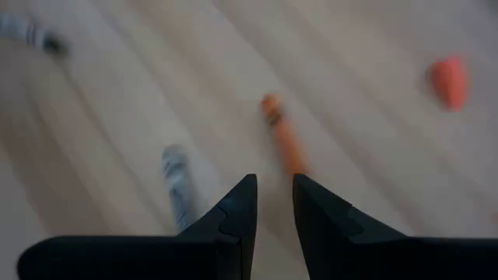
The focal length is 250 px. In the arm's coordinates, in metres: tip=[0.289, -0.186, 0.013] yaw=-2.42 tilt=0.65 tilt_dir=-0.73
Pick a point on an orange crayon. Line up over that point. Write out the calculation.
Orange crayon: at (284, 136)
Where the gripper would land: (276, 188)
Offset right in the image: about 0.005 m
Offset up in the image: about 0.025 m
Image right, in the arm's axes = (cos(yaw), sin(yaw)) = (cos(-2.42), sin(-2.42)) = (-0.751, -0.661)
Image up, in the arm's axes = (-sin(yaw), cos(yaw)) = (0.661, -0.751)
Move = offset right * image right + offset up * image up = 0.005 * (-0.751, -0.661) + 0.025 * (0.661, -0.751) = (0.013, -0.022) m
New position = tip + move = (0.289, -0.186) + (0.013, -0.022) = (0.302, -0.208) m
Distance to move = sqrt(0.013^2 + (-0.022)^2) = 0.026 m
Lined up before the move (within 0.02 m)? 0.026 >= 0.02, so no
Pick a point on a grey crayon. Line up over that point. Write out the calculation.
Grey crayon: at (179, 187)
Where the gripper would land: (276, 188)
Offset right in the image: about -0.049 m
Offset up in the image: about 0.000 m
Image right, in the arm's axes = (cos(yaw), sin(yaw)) = (cos(-2.42), sin(-2.42)) = (-0.751, -0.661)
Image up, in the arm's axes = (-sin(yaw), cos(yaw)) = (0.661, -0.751)
Move = offset right * image right + offset up * image up = -0.049 * (-0.751, -0.661) + 0.000 * (0.661, -0.751) = (0.037, 0.032) m
New position = tip + move = (0.289, -0.186) + (0.037, 0.032) = (0.326, -0.154) m
Distance to move = sqrt(0.037^2 + 0.032^2) = 0.049 m
Lined up before the move (within 0.02 m)? 0.049 >= 0.02, so no
